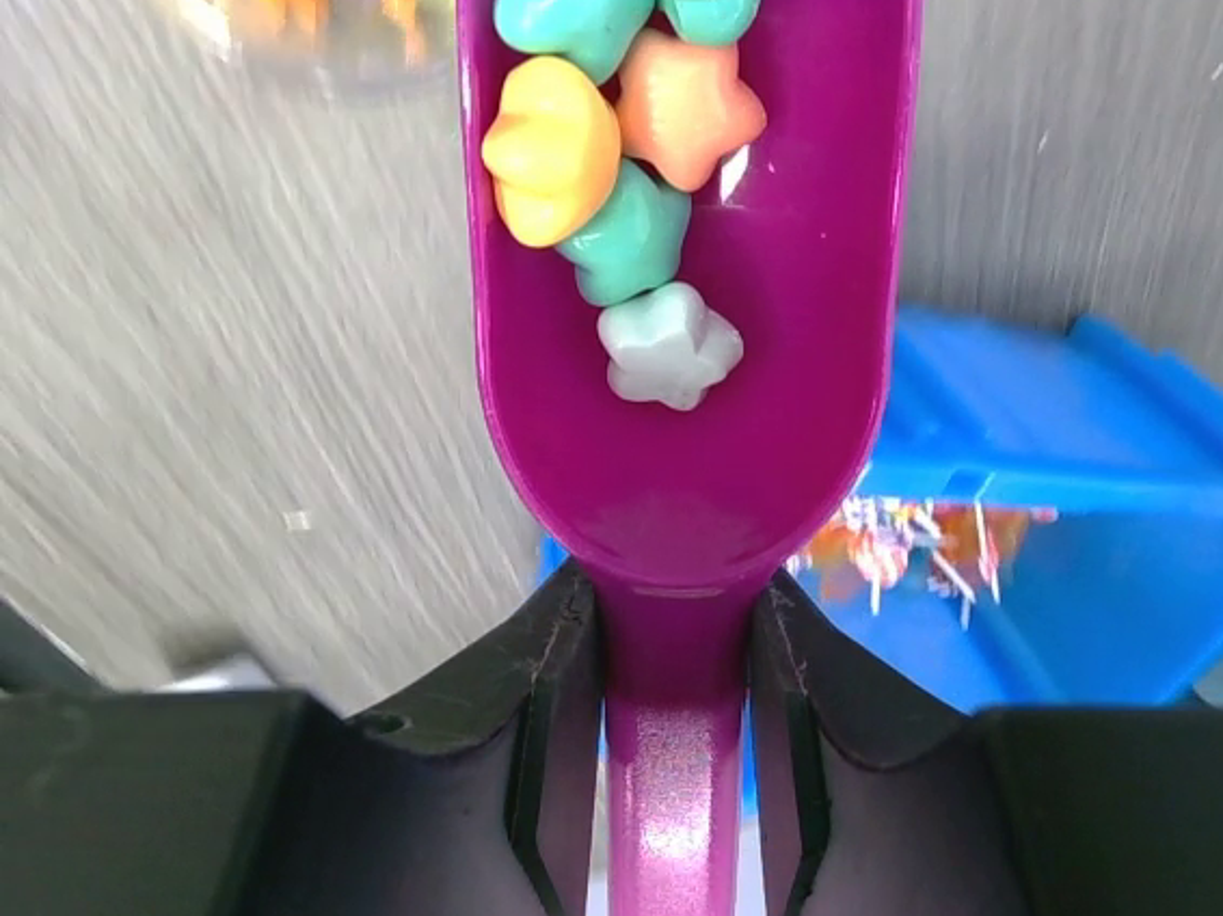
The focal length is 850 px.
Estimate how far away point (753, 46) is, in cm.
11.2
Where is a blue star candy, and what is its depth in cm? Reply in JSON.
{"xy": [578, 5], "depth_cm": 9.8}
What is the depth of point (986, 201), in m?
0.286
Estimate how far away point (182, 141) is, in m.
0.206
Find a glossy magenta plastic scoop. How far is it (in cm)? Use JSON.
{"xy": [679, 510], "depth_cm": 12.0}
